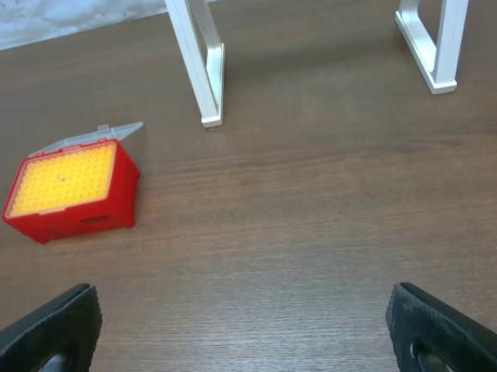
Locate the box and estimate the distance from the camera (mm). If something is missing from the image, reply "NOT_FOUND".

x=72, y=190, 372 mm

